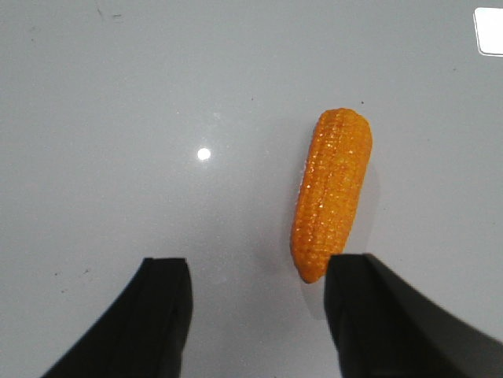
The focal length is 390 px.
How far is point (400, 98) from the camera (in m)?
0.35
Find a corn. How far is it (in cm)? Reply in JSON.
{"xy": [341, 145], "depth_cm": 27.9}
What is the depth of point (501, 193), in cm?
30.2
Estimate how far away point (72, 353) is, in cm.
7.6
